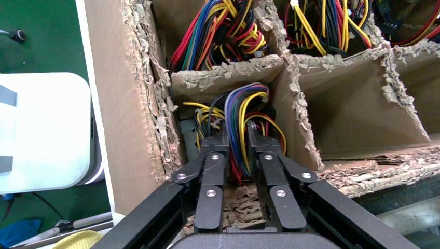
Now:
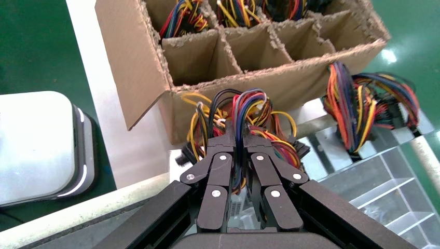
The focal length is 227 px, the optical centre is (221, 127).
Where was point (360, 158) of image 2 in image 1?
out of view
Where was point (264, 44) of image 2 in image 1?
[365, 83]
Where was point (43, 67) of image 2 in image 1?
[72, 39]
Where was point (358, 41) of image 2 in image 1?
out of view
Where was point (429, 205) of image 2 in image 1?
out of view
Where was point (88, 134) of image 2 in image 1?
hidden
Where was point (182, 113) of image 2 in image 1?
hidden
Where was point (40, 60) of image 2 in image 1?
[70, 31]
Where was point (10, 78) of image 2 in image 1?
[40, 49]
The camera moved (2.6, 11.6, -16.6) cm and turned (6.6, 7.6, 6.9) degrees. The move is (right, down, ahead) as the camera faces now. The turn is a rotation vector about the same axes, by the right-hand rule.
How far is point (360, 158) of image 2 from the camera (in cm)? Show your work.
Same point in image 1: out of view, so can't triangulate
Estimated depth ≈ 34.1 cm
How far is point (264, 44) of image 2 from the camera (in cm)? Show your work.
Same point in image 1: (365, 83)
Lens distortion: small
Corrected for the turn = (365, 83) rotated by (-6.6, -7.6, -6.9) degrees = (320, 98)
Shift in x = 320 − 264 = 56 px
Pixels from centre = 320 − 221 = 99 px
Depth = (focal length × move right − pixels from centre × move ahead) / shift = (227 × 2.6 − 99 × (-16.6)) / 56 = (590.2 − (-1643.4)) / 56 = 2233.6 / 56 = 39.9 cm
